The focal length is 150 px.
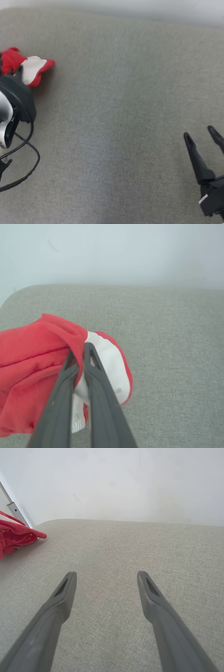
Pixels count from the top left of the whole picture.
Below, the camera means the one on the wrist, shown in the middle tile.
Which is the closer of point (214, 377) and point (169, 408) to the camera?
point (169, 408)

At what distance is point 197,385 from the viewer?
0.687ft

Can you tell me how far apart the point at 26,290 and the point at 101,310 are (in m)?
0.198

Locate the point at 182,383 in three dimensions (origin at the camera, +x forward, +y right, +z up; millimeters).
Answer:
(209, 85, -59)

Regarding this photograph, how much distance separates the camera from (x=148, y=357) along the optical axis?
0.225 metres

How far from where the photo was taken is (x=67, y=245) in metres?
0.377

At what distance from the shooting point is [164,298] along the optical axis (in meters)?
0.304

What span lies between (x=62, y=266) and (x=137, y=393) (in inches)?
15.75

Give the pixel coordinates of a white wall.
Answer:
(99, 252)

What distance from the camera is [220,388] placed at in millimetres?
210

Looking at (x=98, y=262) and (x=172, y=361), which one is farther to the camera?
(x=98, y=262)

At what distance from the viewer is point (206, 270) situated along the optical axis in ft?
1.480

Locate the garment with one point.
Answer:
[15, 373]

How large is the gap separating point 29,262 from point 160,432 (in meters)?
0.502

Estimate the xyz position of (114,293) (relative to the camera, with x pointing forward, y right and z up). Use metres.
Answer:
(0.311, 0.004, 0.086)

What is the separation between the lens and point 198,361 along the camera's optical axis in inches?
8.99

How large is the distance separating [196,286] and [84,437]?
498mm

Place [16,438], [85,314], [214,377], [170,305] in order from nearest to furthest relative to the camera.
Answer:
[16,438] < [214,377] < [85,314] < [170,305]

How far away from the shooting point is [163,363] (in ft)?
0.728
